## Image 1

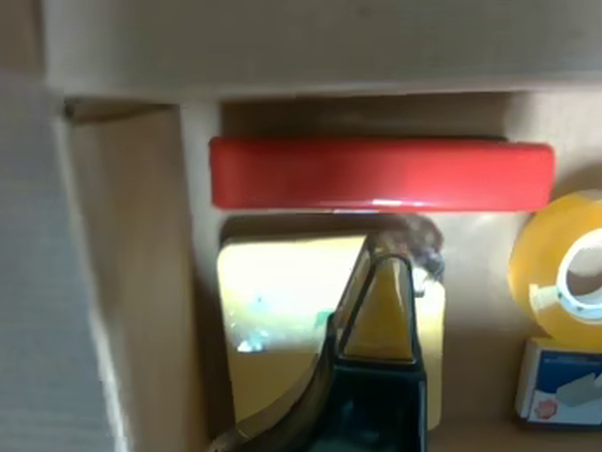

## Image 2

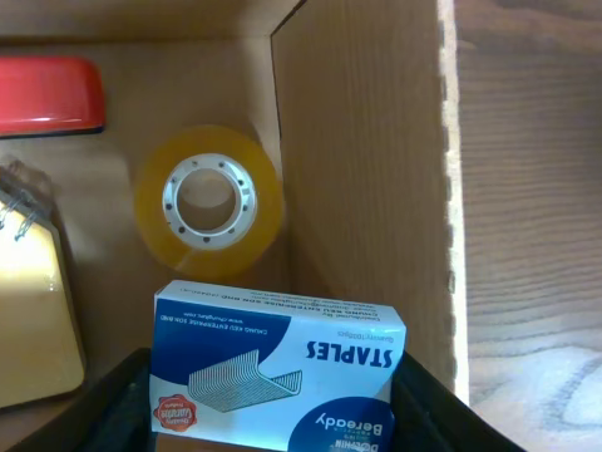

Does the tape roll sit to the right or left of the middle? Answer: Left.
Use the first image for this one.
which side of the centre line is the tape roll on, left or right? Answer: Right.
